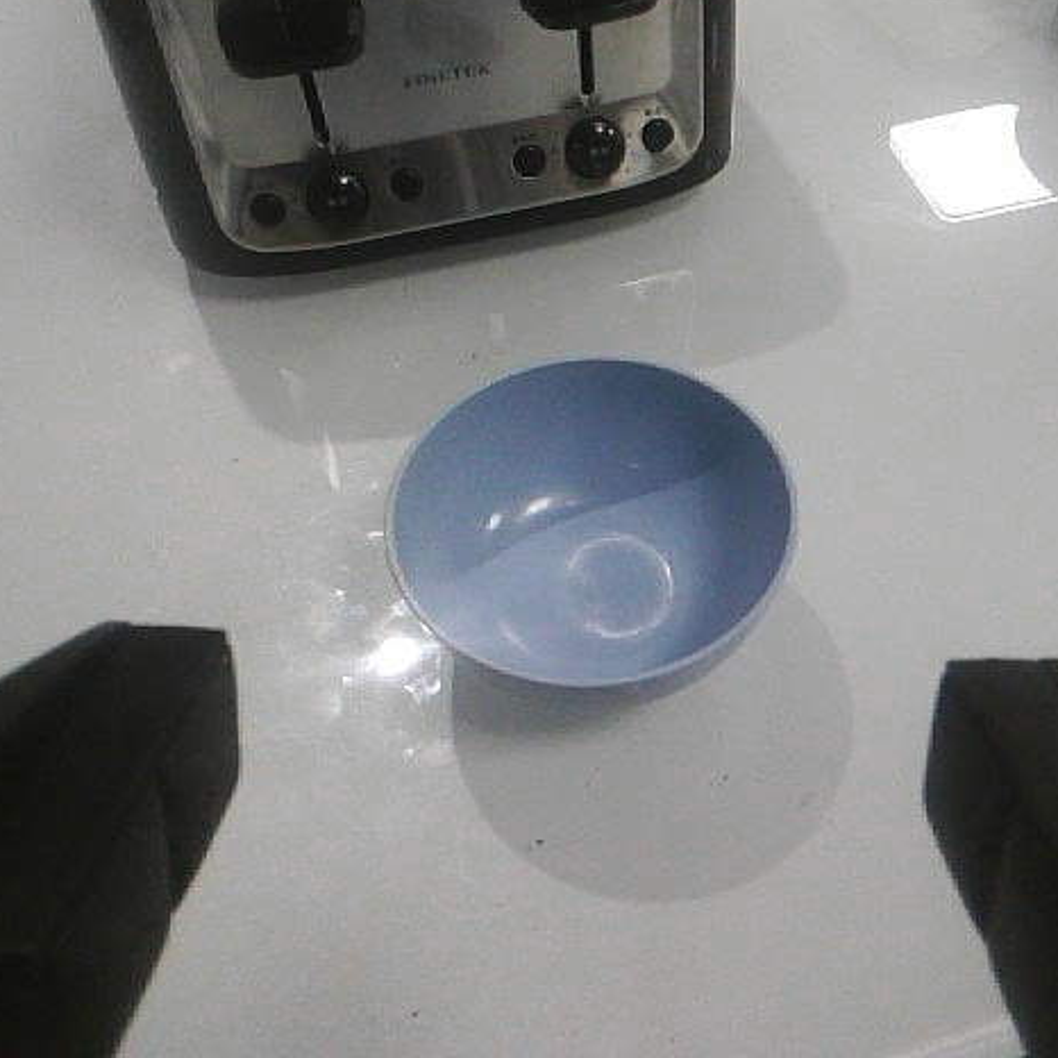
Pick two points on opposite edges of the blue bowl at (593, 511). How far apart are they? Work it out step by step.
True size ≈ 13.3 cm
Edge pixels: (389, 523), (793, 523)
Size in the image = 793 − 389 = 404 px
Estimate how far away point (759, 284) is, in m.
0.513
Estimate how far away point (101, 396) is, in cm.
48.6
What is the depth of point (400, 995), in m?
0.328
